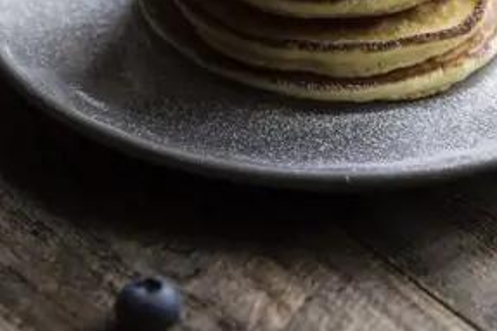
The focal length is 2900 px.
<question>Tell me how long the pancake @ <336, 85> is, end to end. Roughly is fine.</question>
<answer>3 in.</answer>
